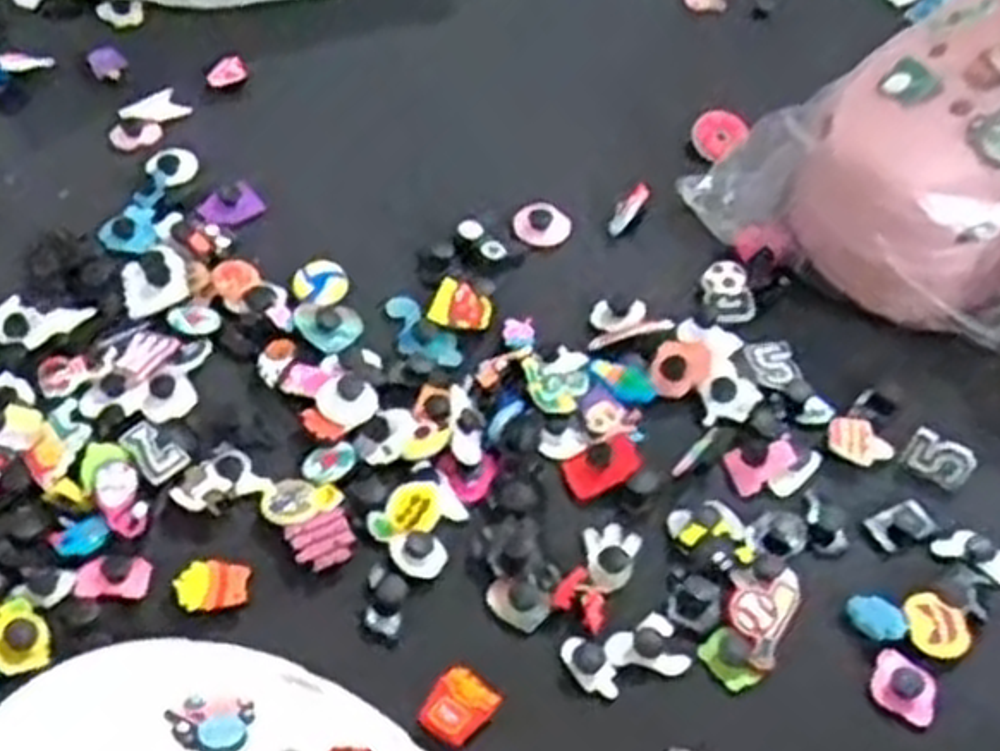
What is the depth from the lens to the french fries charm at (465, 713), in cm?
43.1
